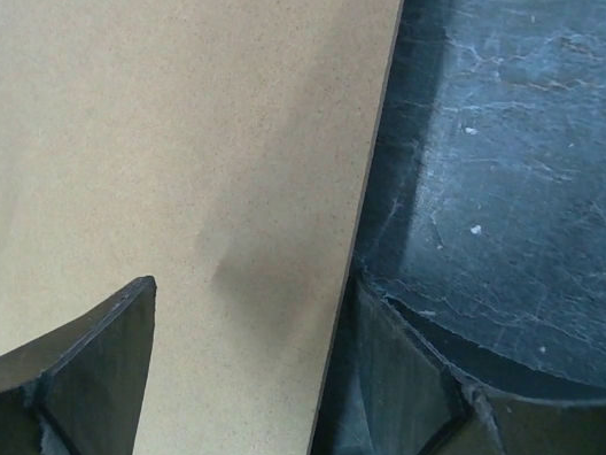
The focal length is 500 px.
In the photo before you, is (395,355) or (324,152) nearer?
(395,355)

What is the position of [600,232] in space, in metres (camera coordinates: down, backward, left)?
(0.001, -0.122, -0.069)

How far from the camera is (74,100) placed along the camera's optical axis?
0.21 m

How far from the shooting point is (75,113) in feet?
0.70

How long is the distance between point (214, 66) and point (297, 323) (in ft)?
0.30

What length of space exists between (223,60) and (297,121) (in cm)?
3.8

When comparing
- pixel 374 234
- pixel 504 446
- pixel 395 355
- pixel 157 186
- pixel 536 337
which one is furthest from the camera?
pixel 157 186

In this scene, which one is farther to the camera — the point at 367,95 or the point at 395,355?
the point at 367,95

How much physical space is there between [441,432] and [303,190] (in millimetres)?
88

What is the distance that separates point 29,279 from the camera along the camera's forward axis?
24.4 centimetres

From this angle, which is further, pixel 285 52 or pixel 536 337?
pixel 285 52

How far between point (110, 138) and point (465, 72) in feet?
0.46

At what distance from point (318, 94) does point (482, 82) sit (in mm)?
45

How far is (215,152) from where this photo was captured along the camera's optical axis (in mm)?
171

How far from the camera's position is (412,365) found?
9.2 centimetres

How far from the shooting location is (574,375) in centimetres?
12.8

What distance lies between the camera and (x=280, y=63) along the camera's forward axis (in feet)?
0.51

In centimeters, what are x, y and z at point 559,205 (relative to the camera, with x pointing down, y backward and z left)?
(-0.5, -12.6, -6.2)

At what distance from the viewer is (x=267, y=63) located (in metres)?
0.16

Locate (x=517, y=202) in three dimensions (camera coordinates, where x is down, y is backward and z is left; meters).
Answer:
(-0.006, -0.131, -0.054)

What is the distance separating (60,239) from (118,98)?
0.08m

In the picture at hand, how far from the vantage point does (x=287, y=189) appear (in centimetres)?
15.5

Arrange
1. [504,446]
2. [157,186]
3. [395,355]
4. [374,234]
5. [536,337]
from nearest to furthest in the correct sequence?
1. [504,446]
2. [395,355]
3. [536,337]
4. [374,234]
5. [157,186]
